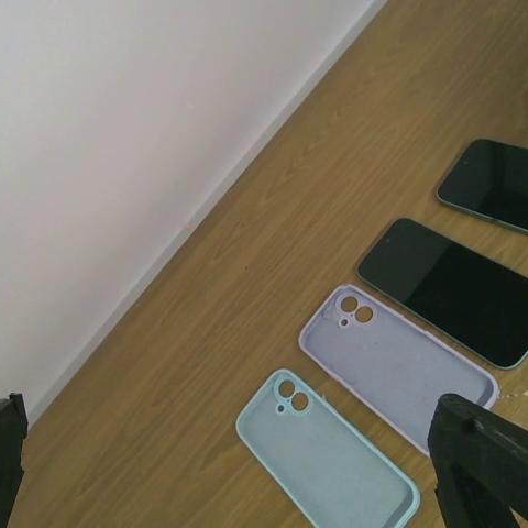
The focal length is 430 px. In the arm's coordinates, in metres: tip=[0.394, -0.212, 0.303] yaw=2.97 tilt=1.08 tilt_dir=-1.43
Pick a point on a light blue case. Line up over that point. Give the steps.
Light blue case: pixel (343, 483)
Where the gripper would land: (422, 495)
Offset right in the picture: about -0.057 m
Offset up in the picture: about 0.011 m
Picture right, in the arm's axes = (cos(yaw), sin(yaw)) = (cos(2.97), sin(2.97)) = (-0.985, 0.171)
Picture up, in the arm's axes = (-sin(yaw), cos(yaw)) = (-0.171, -0.985)
Move = offset right * picture right + offset up * picture up = -0.057 * (-0.985, 0.171) + 0.011 * (-0.171, -0.985) = (0.054, -0.021) m
Target = tip + move = (0.394, -0.212) + (0.054, -0.021) = (0.448, -0.233) m
Distance to move = sqrt(0.054^2 + (-0.021)^2) = 0.058 m
Lined up already (within 0.02 m)? 0.058 >= 0.02, so no
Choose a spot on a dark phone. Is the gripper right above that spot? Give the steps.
Dark phone: pixel (484, 305)
Where the gripper would land: (422, 495)
Offset right in the picture: about 0.077 m
Offset up in the picture: about 0.128 m
Picture right, in the arm's axes = (cos(yaw), sin(yaw)) = (cos(2.97), sin(2.97)) = (-0.985, 0.171)
Picture up, in the arm's axes = (-sin(yaw), cos(yaw)) = (-0.171, -0.985)
Move = offset right * picture right + offset up * picture up = 0.077 * (-0.985, 0.171) + 0.128 * (-0.171, -0.985) = (-0.098, -0.113) m
Target = tip + move = (0.394, -0.212) + (-0.098, -0.113) = (0.296, -0.325) m
Distance to move = sqrt((-0.098)^2 + (-0.113)^2) = 0.150 m
Lined up (within 0.02 m)? 0.150 >= 0.02, so no
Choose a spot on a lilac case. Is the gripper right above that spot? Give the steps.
Lilac case: pixel (392, 363)
Where the gripper would land: (422, 495)
Offset right in the picture: about -0.001 m
Offset up in the picture: about 0.097 m
Picture right, in the arm's axes = (cos(yaw), sin(yaw)) = (cos(2.97), sin(2.97)) = (-0.985, 0.171)
Picture up, in the arm's axes = (-sin(yaw), cos(yaw)) = (-0.171, -0.985)
Move = offset right * picture right + offset up * picture up = -0.001 * (-0.985, 0.171) + 0.097 * (-0.171, -0.985) = (-0.016, -0.096) m
Target = tip + move = (0.394, -0.212) + (-0.016, -0.096) = (0.378, -0.308) m
Distance to move = sqrt((-0.016)^2 + (-0.096)^2) = 0.097 m
Lined up (within 0.02 m)? 0.097 >= 0.02, so no
